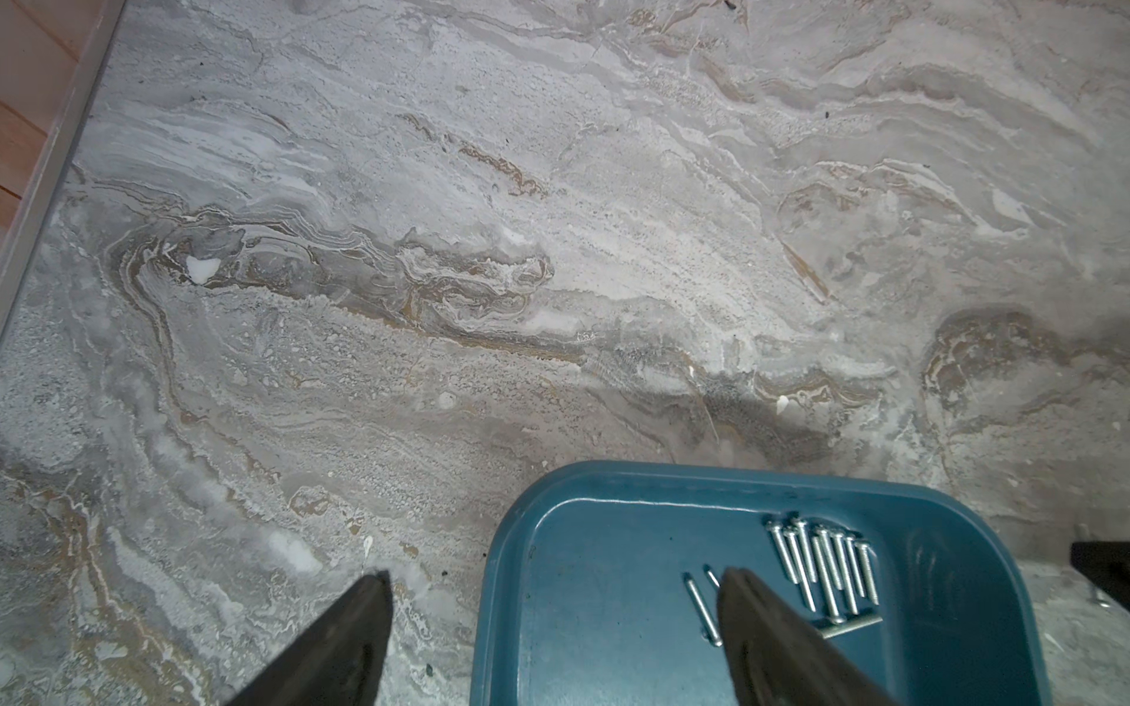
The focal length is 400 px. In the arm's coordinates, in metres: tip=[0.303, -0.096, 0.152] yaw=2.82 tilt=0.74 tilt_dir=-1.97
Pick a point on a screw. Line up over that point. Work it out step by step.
Screw: pixel (771, 525)
Where the gripper would land: (538, 522)
Error right in the image ~ 0.138 m
Error up in the image ~ -0.004 m
Image right, in the arm's axes = (cos(yaw), sin(yaw)) = (cos(2.82), sin(2.82)) = (-0.949, 0.316)
Image up, in the arm's axes = (-sin(yaw), cos(yaw)) = (-0.316, -0.949)
Move = error right * image right + error up * image up = 0.138 * (-0.949, 0.316) + (-0.004) * (-0.316, -0.949) = (-0.130, 0.047) m
Goal = tip + move = (0.303, -0.096) + (-0.130, 0.047) = (0.173, -0.049) m
Distance to move = sqrt((-0.130)**2 + 0.047**2) = 0.138 m
Lined up before the move (within 0.02 m)? 0.138 >= 0.02, so no
